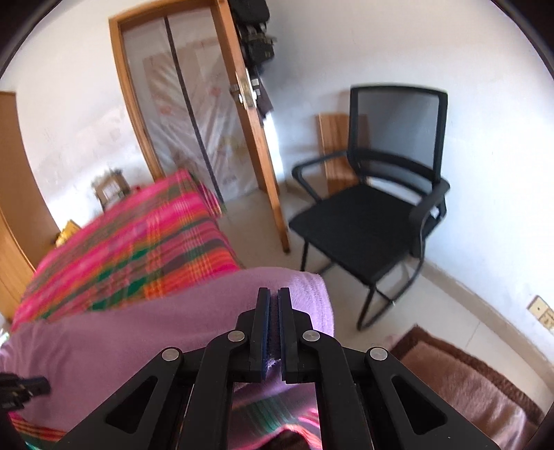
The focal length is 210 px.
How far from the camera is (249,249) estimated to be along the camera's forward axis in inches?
55.64

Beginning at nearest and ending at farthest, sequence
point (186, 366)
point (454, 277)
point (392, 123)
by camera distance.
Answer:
point (186, 366) → point (392, 123) → point (454, 277)

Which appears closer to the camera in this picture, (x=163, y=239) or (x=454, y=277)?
(x=163, y=239)

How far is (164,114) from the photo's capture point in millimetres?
1362

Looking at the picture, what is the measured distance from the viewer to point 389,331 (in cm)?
77.1

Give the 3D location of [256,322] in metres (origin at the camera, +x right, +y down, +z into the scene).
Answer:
(-0.008, 0.036, 0.087)

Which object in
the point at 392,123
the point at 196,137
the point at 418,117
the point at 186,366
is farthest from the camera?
the point at 196,137

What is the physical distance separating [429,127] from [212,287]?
79.9 cm

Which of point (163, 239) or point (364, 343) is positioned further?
point (364, 343)

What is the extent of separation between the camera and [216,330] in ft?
0.470

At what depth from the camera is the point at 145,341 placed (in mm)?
149

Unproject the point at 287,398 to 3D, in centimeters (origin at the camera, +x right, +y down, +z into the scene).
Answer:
(0.7, 10.6, 11.3)

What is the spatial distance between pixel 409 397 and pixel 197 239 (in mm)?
291

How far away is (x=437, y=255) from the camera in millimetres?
820

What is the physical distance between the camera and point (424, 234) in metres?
0.624

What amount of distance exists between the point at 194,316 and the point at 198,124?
5.986ft

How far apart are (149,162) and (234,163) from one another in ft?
2.659

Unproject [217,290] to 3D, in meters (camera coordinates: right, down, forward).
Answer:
(-0.049, 0.043, 0.170)

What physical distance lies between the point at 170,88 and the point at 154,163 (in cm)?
68.9

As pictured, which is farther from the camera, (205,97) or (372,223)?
(205,97)

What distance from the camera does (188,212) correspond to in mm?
367

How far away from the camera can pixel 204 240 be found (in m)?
0.282

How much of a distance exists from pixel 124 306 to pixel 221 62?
1979mm
